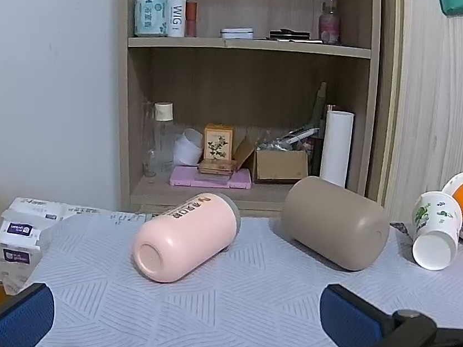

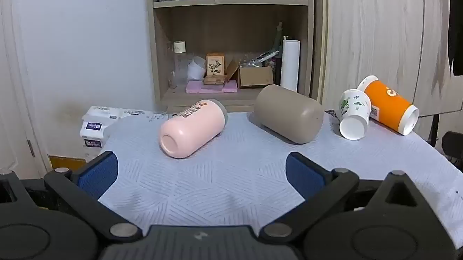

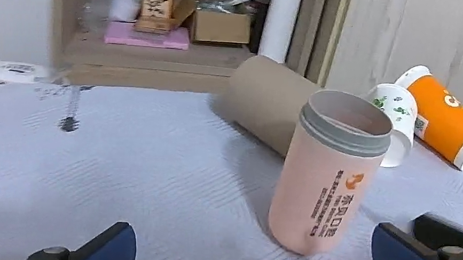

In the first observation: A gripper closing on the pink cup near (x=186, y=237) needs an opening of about 61mm.
